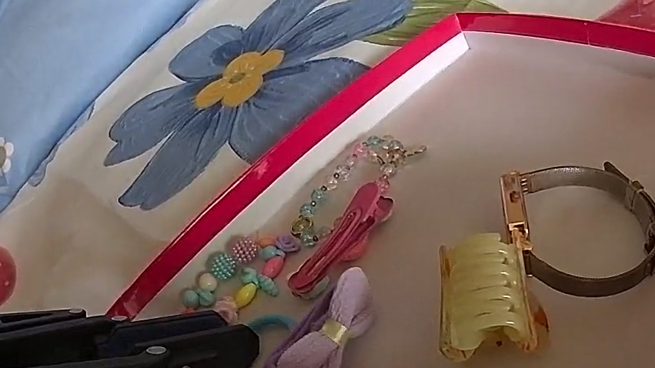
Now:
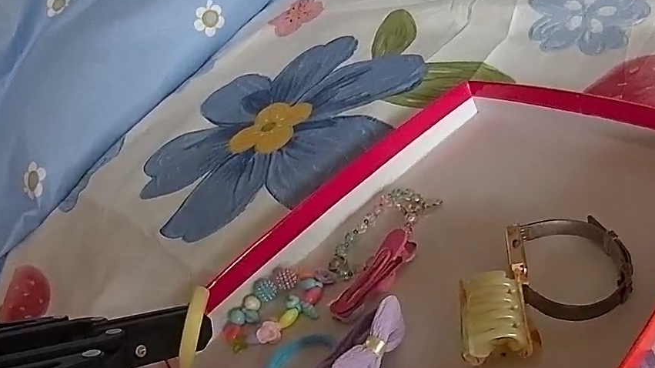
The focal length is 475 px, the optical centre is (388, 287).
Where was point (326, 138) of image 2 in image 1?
[297, 85]
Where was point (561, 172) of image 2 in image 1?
[569, 112]
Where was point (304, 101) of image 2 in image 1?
[276, 48]
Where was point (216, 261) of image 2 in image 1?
[169, 229]
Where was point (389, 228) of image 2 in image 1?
[362, 182]
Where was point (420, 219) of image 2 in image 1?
[399, 170]
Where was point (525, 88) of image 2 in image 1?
[524, 19]
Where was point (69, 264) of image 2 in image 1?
[34, 242]
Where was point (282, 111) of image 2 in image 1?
[253, 60]
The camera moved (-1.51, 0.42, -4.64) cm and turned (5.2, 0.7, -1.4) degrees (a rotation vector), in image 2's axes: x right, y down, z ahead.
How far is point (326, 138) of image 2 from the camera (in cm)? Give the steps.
Same point in image 1: (297, 85)
Lens distortion: too large to triangulate
Estimated depth ≈ 36.0 cm
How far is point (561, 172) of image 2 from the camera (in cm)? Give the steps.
Same point in image 1: (569, 112)
Lens distortion: too large to triangulate
Estimated depth ≈ 26.0 cm
